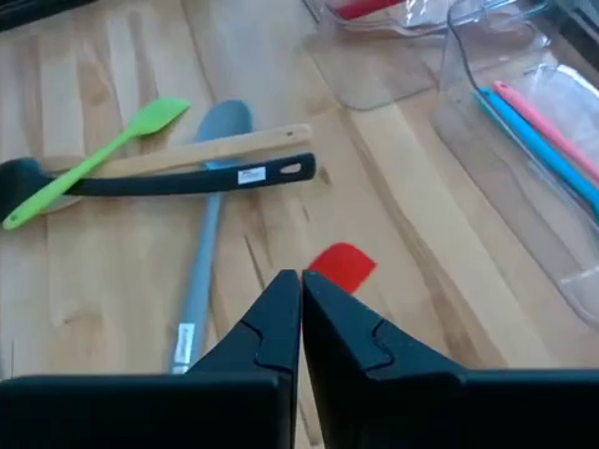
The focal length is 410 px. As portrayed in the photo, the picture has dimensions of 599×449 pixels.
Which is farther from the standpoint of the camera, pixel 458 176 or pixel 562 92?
pixel 562 92

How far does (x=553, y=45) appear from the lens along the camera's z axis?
0.415 metres

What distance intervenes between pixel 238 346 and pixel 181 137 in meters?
0.365

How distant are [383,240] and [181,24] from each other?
35.7 cm

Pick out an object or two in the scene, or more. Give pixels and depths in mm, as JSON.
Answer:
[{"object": "green spatula", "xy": [80, 171], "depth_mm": 352}, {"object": "grey-blue spatula", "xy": [204, 270], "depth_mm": 320}, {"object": "ladle", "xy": [140, 183], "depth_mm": 350}]

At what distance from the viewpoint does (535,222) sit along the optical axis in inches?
13.19

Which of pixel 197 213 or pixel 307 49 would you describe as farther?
pixel 307 49

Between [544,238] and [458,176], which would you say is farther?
[458,176]

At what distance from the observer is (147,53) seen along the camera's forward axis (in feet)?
1.499

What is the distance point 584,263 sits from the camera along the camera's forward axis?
12.50 inches

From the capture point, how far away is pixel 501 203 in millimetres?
344

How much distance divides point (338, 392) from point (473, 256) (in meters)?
0.281

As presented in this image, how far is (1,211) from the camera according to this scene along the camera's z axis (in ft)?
1.146

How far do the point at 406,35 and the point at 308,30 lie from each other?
10.5 centimetres

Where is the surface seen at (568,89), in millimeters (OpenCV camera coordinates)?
(246, -124, 389)

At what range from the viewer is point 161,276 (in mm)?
333

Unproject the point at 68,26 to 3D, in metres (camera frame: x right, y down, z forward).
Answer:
(-0.295, -0.252, 0.489)

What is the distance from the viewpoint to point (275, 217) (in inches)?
13.83
